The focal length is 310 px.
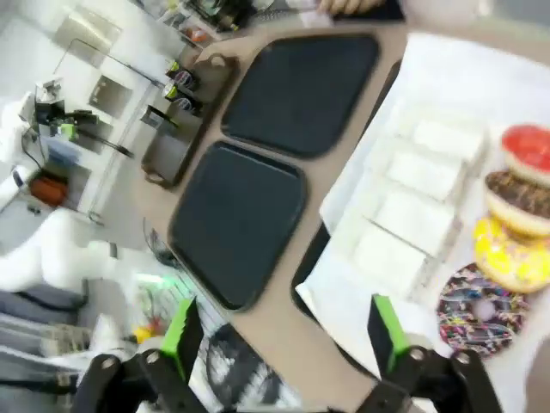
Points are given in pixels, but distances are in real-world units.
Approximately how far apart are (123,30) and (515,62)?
4.112 meters

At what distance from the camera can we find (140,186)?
0.915 metres

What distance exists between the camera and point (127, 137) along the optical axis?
147.81 inches

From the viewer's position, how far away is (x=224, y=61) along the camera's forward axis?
0.772 metres

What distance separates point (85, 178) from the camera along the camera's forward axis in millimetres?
3694

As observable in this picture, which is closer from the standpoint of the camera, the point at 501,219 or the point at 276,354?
the point at 501,219

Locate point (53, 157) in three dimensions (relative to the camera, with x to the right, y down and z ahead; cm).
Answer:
(-296.9, -72.5, 331.4)

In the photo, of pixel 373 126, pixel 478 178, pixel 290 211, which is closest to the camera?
pixel 478 178

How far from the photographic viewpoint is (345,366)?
0.342 meters

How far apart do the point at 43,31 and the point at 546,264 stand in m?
4.381

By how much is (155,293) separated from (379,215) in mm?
751

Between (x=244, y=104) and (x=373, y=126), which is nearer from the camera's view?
(x=373, y=126)

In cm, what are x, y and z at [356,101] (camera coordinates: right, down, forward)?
(12.0, -17.3, 45.6)

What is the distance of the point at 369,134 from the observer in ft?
1.279

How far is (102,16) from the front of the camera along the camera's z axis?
9.274 ft

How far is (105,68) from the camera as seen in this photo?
3153 millimetres

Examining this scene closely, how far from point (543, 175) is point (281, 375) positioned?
1.297 ft

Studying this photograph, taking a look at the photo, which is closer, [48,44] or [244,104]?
[244,104]

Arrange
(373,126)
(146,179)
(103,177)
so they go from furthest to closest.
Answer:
1. (103,177)
2. (146,179)
3. (373,126)

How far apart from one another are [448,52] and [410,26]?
0.412 feet

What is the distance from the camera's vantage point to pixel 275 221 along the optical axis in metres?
0.475

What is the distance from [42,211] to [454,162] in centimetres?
460.2

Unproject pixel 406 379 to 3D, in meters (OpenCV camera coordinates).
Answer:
(0.038, 0.050, 0.078)
